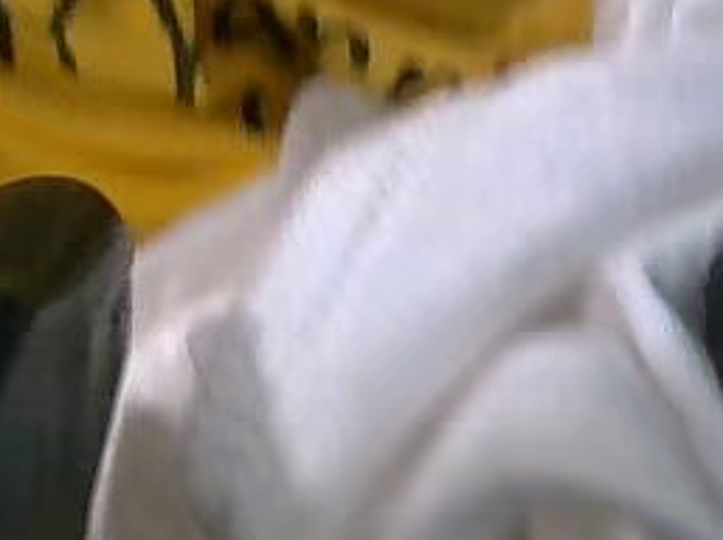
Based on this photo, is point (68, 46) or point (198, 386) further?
point (68, 46)

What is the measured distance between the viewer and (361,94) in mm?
169

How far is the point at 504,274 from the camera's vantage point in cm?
9.9

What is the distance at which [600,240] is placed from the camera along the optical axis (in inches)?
3.99

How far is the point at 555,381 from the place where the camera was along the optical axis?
94 millimetres

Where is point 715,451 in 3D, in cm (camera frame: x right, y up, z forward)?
(2.7, -1.4, 9.0)

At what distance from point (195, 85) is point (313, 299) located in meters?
0.068

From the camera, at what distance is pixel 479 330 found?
0.097 metres

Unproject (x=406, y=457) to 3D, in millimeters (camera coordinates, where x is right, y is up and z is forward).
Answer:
(4, -15, 96)

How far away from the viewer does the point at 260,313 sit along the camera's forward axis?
103 mm

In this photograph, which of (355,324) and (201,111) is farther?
(201,111)

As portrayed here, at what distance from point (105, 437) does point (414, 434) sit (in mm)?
25

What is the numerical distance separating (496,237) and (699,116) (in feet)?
0.078

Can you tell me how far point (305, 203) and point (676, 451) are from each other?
0.134ft

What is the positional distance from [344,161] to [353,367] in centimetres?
2.4

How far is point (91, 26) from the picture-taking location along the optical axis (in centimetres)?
15.6

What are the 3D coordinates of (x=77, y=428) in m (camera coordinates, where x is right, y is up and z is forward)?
(-0.021, -0.011, 0.084)

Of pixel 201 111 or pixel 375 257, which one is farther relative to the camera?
pixel 201 111

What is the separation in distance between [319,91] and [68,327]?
91mm

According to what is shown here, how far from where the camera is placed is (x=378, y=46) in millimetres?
170

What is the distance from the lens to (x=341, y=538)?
0.096m
